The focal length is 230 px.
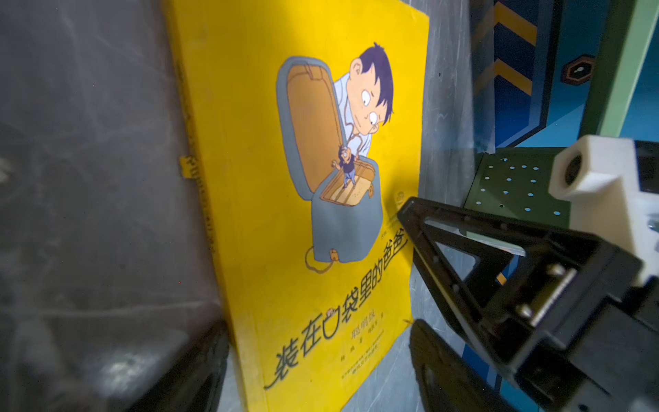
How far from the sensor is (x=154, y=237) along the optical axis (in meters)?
0.075

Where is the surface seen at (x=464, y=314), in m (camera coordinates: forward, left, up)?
(0.107, -0.066, -0.049)

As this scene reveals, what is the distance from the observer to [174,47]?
72mm

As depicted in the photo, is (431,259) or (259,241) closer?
(259,241)

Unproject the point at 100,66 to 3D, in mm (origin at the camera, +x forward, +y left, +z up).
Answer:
(62, 59, 34)

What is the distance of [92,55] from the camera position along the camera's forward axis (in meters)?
0.061

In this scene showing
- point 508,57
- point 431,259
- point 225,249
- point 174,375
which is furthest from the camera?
point 508,57

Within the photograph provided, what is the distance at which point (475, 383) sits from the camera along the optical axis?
63mm

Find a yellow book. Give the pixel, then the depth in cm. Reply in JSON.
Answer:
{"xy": [250, 142], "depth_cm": 8.8}

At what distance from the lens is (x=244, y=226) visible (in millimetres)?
91

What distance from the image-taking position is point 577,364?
0.288 ft

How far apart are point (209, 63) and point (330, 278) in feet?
0.354

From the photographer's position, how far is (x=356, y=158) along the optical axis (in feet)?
0.428

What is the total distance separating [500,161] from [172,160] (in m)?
0.503

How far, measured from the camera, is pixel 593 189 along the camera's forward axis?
13.3 cm

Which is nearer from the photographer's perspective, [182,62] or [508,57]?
[182,62]

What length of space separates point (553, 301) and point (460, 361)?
2.19 inches

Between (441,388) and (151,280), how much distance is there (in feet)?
0.335
